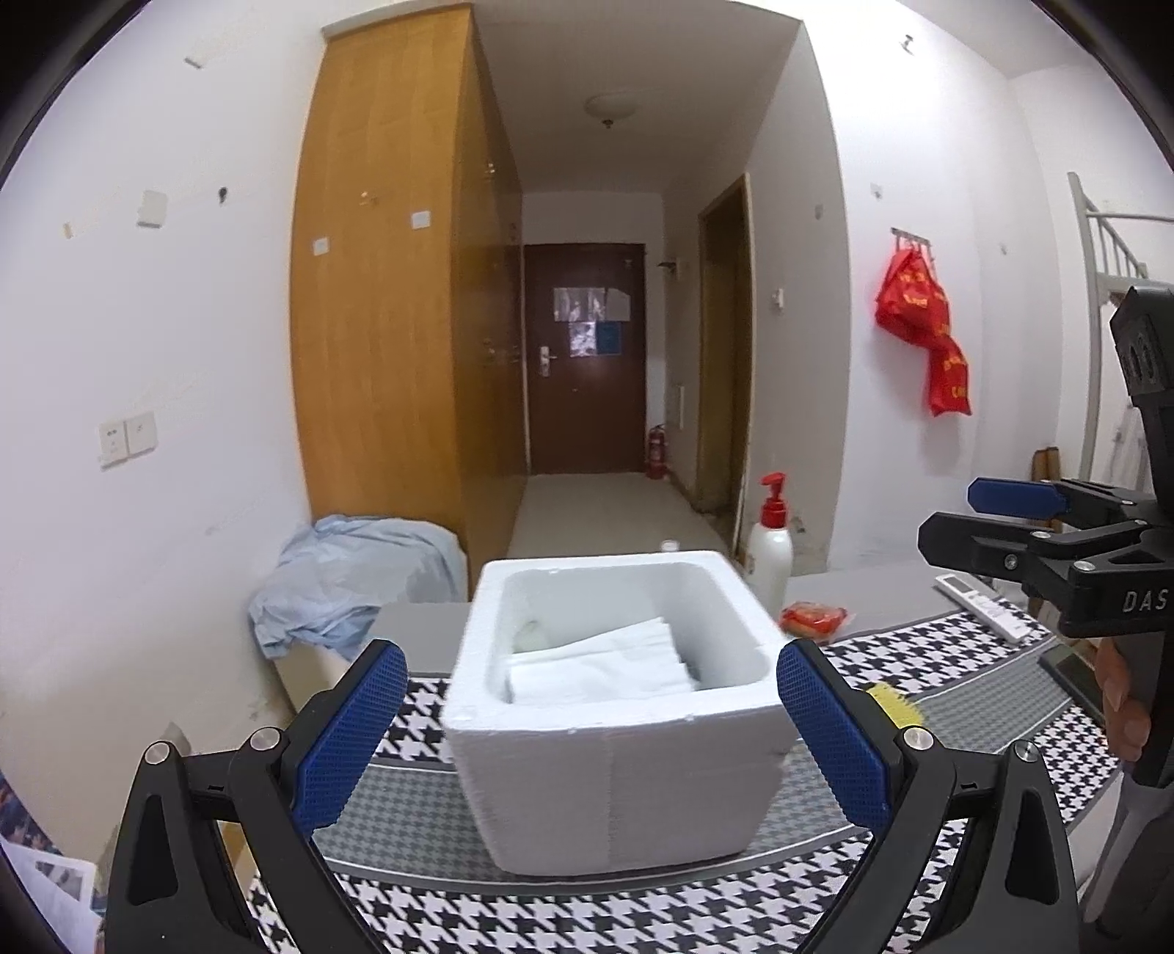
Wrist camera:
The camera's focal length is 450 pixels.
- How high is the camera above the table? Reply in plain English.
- The camera is 31.1 cm above the table.
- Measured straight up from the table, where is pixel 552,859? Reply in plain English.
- Relative to the table, the height of pixel 552,859 is 3.3 cm.
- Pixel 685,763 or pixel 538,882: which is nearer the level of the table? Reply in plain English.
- Of pixel 685,763 and pixel 538,882, pixel 538,882 is lower.
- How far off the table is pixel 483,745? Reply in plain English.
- Measured up from the table, pixel 483,745 is at 15.4 cm.
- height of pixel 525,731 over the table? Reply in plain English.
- Relative to the table, the height of pixel 525,731 is 16.3 cm.
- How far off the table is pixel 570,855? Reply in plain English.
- Measured up from the table, pixel 570,855 is at 4.0 cm.
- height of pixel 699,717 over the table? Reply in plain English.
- Relative to the table, the height of pixel 699,717 is 16.3 cm.
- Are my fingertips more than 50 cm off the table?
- No.
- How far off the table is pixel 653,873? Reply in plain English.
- Relative to the table, the height of pixel 653,873 is 0.0 cm.
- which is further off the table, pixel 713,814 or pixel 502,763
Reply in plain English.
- Of pixel 713,814 and pixel 502,763, pixel 502,763 is higher.
